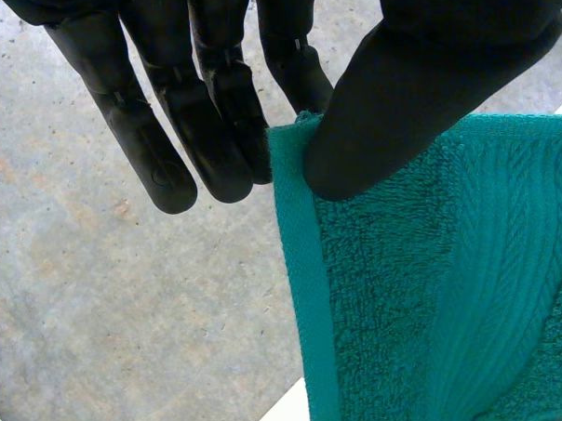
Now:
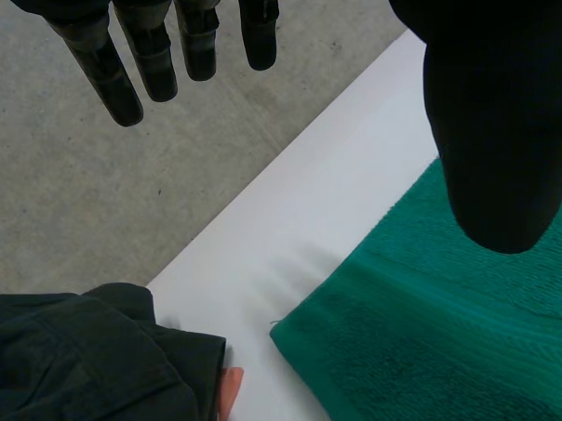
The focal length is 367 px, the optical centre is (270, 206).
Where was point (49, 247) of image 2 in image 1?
[155, 386]
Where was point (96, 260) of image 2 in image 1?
[196, 403]
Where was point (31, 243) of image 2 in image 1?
[139, 380]
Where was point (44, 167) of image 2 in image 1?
[161, 306]
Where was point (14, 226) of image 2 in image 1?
[128, 362]
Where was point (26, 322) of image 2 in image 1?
out of view
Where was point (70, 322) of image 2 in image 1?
out of view
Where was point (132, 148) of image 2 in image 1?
[239, 288]
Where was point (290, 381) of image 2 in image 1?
out of view
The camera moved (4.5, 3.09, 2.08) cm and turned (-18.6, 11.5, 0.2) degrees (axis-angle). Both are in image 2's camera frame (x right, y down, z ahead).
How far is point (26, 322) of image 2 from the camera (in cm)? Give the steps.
Match in image 1: out of view, so can't triangulate
Estimated depth: about 23.4 cm
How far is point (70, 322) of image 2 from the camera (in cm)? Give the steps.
Match in image 1: out of view, so can't triangulate
Estimated depth: about 23.1 cm
